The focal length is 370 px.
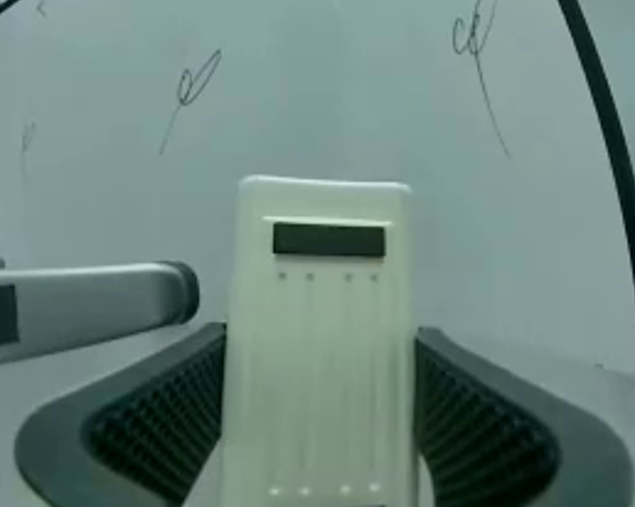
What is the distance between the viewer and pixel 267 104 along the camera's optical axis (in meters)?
0.371

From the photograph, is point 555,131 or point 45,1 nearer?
point 555,131

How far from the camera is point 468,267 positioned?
13.48 inches

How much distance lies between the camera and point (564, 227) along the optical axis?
31.3cm

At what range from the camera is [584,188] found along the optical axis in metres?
0.302

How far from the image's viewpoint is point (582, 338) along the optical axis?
32.4 centimetres

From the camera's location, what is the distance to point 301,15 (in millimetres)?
346

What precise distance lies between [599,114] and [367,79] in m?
0.235

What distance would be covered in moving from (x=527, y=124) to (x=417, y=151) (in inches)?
4.38

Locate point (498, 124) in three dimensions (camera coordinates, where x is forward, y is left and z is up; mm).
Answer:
(313, -173, 116)

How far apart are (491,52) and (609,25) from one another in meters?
2.235

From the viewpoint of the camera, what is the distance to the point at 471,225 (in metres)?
0.336

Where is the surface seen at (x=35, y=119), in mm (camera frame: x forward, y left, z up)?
(480, 449, 184)

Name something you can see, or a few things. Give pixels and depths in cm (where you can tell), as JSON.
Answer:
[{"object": "board", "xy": [276, 15], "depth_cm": 35.4}, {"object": "eraser", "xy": [323, 363]}]

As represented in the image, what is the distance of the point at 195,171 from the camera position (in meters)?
0.405

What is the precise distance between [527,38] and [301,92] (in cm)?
24.1

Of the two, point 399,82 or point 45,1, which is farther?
point 45,1
